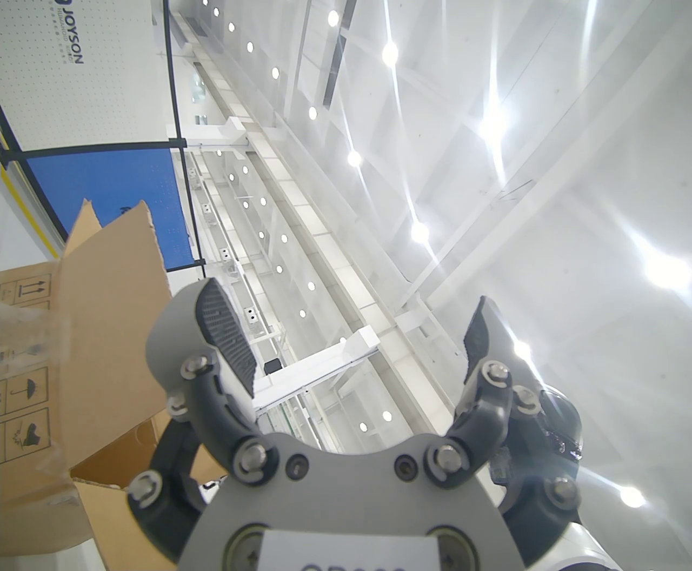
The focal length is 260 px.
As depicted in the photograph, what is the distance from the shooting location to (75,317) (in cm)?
23.2

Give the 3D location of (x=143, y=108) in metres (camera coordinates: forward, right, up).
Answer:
(1.659, -1.435, 1.205)

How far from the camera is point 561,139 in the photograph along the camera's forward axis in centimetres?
209.5

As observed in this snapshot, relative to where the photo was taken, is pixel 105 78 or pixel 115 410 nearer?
pixel 115 410

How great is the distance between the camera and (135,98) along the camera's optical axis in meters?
1.60

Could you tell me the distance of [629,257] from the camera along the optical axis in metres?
1.96

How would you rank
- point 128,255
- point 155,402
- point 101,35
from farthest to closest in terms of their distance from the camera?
point 101,35
point 128,255
point 155,402

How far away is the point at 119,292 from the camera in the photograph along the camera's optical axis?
0.23 meters

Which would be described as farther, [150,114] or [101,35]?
[150,114]

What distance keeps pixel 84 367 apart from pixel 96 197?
2.56 m

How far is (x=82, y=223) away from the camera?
32.0 cm

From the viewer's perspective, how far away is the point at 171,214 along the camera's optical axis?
88.83 inches

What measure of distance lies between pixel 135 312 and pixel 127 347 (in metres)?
0.03

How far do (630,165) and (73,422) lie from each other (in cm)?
300.1

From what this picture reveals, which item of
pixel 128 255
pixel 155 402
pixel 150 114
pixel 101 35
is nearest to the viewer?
pixel 155 402

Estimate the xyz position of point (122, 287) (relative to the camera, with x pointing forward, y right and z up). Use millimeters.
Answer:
(236, -219, -2)

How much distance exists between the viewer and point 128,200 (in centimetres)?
202.2

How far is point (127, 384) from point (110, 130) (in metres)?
2.37

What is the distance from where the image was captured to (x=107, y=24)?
4.193 ft

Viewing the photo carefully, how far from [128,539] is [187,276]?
323.7 cm

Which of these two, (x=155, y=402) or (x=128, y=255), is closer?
(x=155, y=402)

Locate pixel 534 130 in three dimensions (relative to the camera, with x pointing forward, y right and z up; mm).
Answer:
(2221, 1633, 1396)

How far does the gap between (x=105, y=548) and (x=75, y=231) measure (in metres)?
0.34
